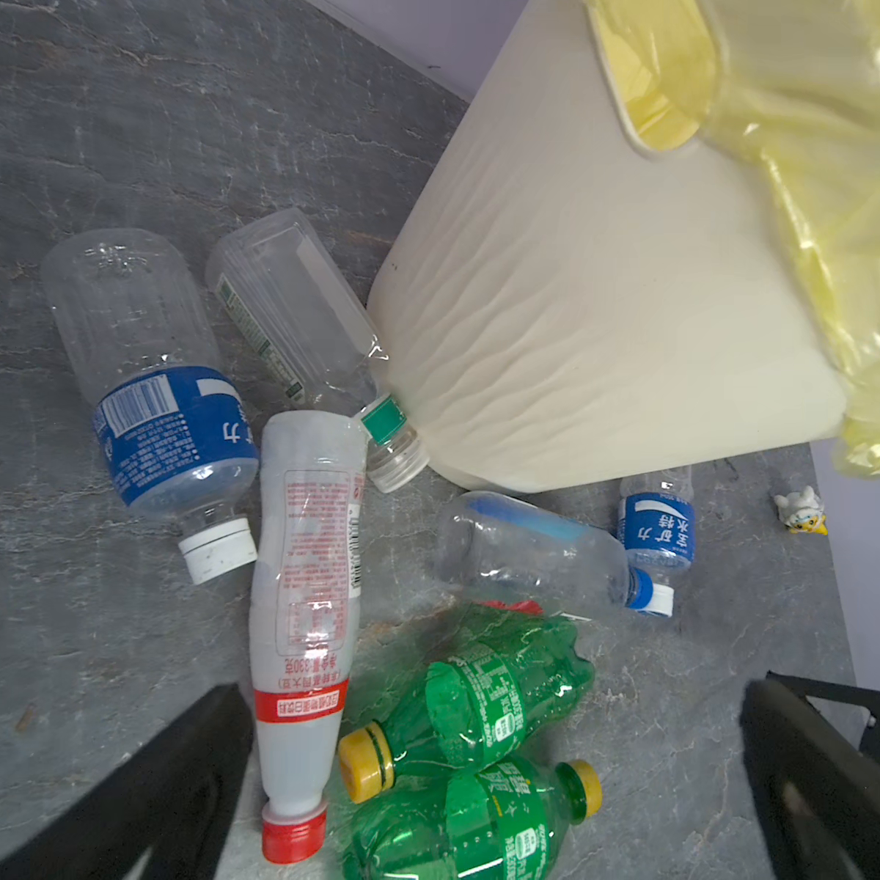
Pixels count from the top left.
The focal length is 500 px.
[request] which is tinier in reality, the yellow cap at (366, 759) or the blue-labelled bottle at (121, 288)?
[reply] The yellow cap.
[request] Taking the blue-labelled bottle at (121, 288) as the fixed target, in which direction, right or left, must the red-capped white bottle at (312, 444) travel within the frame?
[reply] Left.
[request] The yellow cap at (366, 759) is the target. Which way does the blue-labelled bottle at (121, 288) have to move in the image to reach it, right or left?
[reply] Right.
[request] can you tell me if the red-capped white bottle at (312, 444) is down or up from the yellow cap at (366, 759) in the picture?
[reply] Up.
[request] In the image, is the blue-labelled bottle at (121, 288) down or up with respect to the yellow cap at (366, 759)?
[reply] Up.
